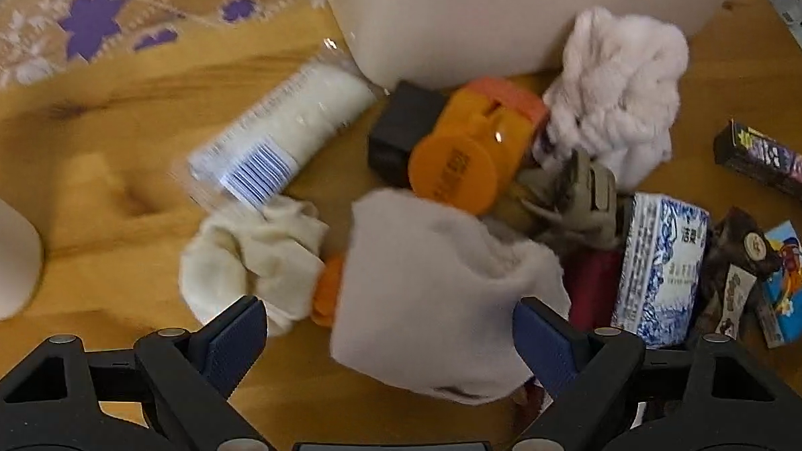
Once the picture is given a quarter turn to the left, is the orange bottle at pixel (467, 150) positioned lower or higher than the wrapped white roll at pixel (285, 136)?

higher

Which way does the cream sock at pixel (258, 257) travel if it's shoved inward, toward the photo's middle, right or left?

right

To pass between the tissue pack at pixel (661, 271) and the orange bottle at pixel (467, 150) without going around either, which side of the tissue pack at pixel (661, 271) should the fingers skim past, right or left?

left

